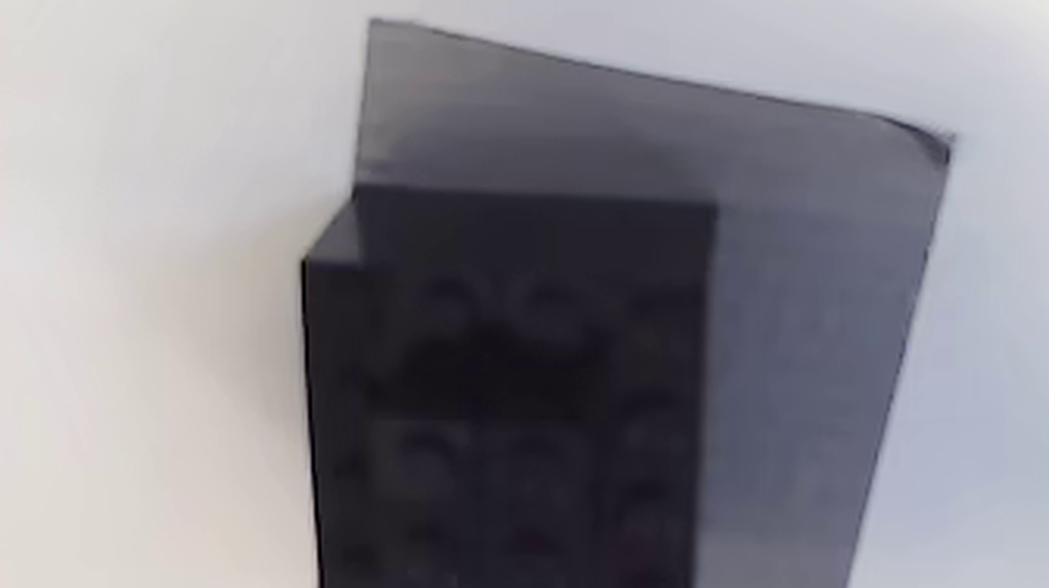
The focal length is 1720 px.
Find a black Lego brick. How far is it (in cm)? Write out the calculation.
Location: (499, 343)
Edges: (308, 402), (703, 424)
Span in pixels = √((703 − 308)² + (424 − 402)²) = 396 px
True span ≈ 3.1 cm
Distance from the camera = focal length × true span / span in pixels = 1720 × 3.1 / 396 = 13.5 cm
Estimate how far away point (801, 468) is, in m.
0.157
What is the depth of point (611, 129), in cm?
14.6
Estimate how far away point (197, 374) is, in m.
0.157
